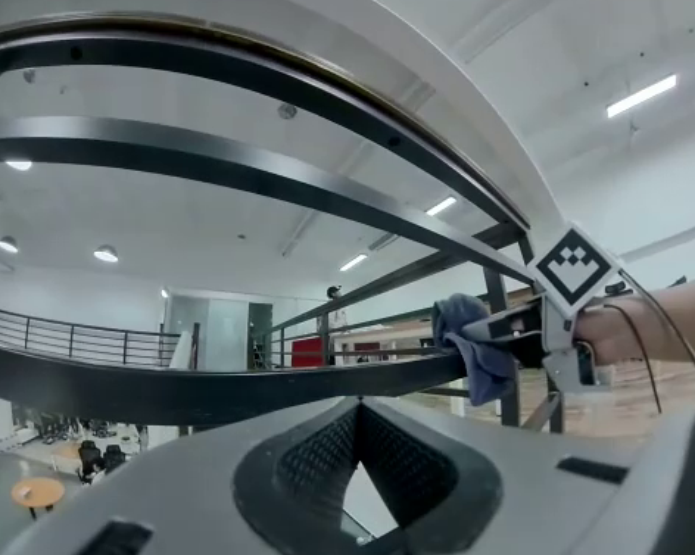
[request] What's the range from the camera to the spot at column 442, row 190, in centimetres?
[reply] Roughly 408.3 cm from the viewpoint.
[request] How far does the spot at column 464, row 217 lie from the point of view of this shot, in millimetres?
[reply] It's 4639 mm away.
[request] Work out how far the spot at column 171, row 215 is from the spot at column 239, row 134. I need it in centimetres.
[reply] Straight line: 304.8 cm.
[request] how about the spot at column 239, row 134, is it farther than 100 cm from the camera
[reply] Yes.
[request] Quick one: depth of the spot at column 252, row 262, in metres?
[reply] That's 6.224 m.
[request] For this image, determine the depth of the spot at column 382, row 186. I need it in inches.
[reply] 160.2 in.
